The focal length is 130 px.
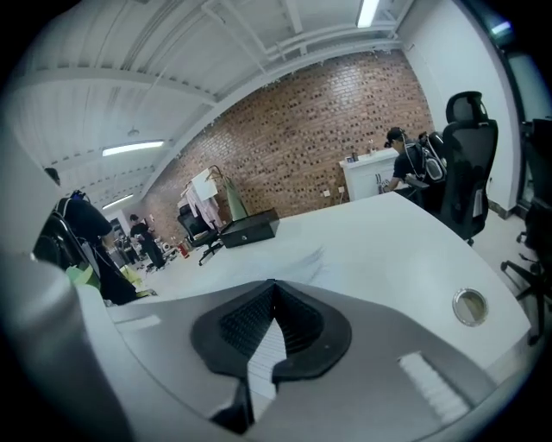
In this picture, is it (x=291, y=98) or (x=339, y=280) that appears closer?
(x=339, y=280)

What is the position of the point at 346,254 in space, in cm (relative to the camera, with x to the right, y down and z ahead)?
(16.2, 8.9, 27.2)

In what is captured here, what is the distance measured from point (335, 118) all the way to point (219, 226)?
2788 mm

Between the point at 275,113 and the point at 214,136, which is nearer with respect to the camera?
the point at 275,113

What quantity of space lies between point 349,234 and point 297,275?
18.7 centimetres

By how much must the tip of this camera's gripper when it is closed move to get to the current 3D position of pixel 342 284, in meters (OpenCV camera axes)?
(0.129, 0.073, 0.101)

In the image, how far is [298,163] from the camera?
1.975m

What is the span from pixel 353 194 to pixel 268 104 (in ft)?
6.187

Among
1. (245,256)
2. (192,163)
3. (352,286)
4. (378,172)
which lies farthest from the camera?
(192,163)

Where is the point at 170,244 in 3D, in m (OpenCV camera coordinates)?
(-4.457, 1.228, 4.555)

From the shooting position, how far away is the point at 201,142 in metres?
2.288

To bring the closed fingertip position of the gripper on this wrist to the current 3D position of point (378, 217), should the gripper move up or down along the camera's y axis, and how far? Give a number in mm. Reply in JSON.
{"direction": "up", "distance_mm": 49}

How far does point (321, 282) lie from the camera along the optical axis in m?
0.230

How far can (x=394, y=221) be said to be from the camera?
28.6 cm

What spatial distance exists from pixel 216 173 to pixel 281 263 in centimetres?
225.3

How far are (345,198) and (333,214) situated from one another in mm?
1762

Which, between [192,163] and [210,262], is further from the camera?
[192,163]

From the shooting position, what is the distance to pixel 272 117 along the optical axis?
1779mm

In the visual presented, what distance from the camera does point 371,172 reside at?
1.326 meters

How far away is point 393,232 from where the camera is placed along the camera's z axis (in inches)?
10.08

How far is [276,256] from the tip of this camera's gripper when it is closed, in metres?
0.271

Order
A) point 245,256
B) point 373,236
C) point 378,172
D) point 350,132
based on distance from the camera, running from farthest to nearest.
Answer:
point 350,132 > point 378,172 > point 245,256 > point 373,236

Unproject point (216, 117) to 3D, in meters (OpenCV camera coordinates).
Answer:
(-1.136, -1.858, 2.003)

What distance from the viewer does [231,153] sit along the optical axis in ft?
7.288

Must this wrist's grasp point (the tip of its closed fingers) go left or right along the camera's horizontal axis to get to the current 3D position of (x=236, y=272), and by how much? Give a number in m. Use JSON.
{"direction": "left", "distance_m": 0.110}

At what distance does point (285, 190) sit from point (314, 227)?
184.8cm

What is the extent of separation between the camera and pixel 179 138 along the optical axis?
7.778 feet
